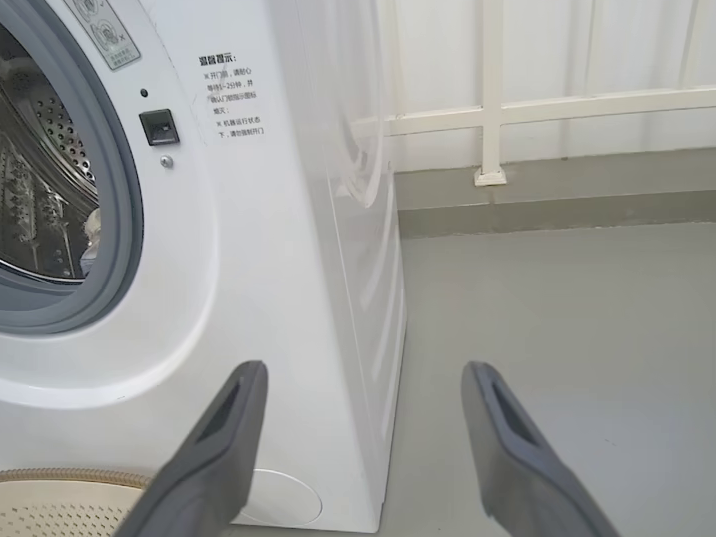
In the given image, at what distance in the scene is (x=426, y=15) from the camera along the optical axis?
102.0cm

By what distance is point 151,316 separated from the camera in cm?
41.2

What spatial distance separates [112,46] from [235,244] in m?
0.14

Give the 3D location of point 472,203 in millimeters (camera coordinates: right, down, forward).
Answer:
(245, -138, 1061)

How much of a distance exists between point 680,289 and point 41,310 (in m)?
0.91

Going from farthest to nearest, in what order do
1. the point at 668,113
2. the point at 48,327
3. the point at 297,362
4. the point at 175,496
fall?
the point at 668,113, the point at 48,327, the point at 297,362, the point at 175,496

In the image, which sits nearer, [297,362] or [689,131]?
[297,362]

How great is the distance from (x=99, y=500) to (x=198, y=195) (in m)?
0.38

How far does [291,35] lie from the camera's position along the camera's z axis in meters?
0.29

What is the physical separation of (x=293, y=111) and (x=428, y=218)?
0.81 m

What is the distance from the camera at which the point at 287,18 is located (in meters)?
0.29

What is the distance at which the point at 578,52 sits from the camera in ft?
3.40

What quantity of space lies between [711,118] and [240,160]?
1207mm

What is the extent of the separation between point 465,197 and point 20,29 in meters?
0.91

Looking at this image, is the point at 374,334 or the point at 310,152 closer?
the point at 310,152

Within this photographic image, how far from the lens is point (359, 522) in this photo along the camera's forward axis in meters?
0.50

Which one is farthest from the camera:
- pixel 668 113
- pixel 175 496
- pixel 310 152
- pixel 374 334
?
pixel 668 113

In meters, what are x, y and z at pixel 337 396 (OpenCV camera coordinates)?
(-0.017, 0.108, 0.407)

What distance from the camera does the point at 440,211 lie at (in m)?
1.07

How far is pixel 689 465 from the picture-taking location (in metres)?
0.55

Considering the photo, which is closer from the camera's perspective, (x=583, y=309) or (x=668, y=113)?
(x=583, y=309)

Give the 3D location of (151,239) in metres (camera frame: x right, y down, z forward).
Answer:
(-0.158, -0.022, 0.373)

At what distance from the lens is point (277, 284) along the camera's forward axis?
1.158ft
